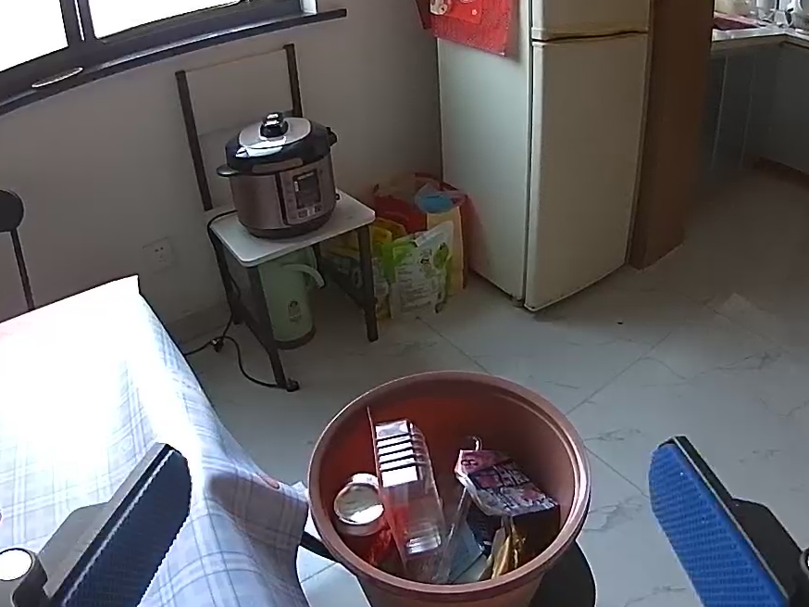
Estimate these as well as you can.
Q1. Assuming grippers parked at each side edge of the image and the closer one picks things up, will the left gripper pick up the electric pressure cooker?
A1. yes

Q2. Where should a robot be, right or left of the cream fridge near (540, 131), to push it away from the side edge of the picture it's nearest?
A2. right

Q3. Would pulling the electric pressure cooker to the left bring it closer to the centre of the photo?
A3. no

